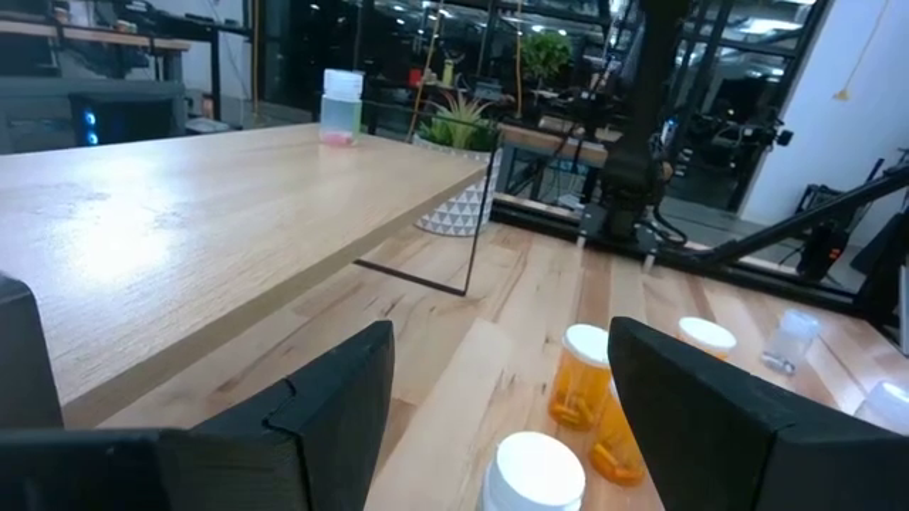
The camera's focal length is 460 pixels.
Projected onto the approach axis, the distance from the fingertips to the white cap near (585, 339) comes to 198 mm.
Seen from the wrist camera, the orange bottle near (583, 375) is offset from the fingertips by 76 mm right.
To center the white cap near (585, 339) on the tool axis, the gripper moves 81 mm right and 112 mm down.
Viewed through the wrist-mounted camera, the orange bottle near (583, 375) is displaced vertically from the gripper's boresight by 130 mm down.
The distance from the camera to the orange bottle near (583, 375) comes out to 323 mm.
